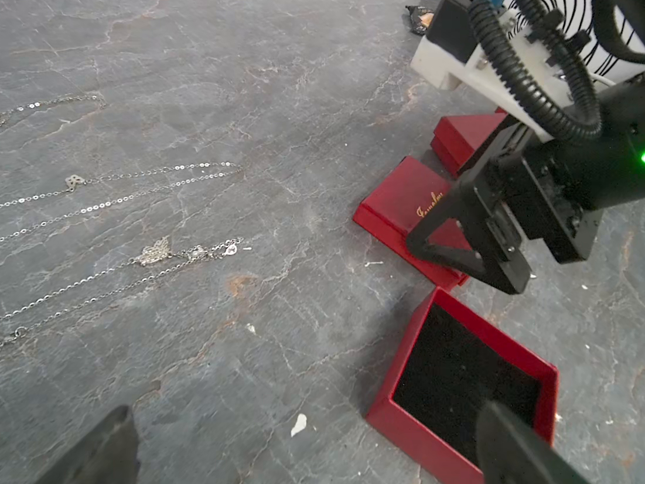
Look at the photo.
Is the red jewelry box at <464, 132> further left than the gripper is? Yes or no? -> no
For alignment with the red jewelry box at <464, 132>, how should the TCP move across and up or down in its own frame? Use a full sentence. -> To line the gripper up with the red jewelry box at <464, 132> in its own frame, it should move 0.146 metres right and 0.027 metres down.
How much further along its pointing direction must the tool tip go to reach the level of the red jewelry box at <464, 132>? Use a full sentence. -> Measured along the approach axis, the fingertips are short of the red jewelry box at <464, 132> by 0.287 metres.
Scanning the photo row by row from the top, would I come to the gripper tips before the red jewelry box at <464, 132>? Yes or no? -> No.
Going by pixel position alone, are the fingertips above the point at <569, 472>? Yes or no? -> Yes.
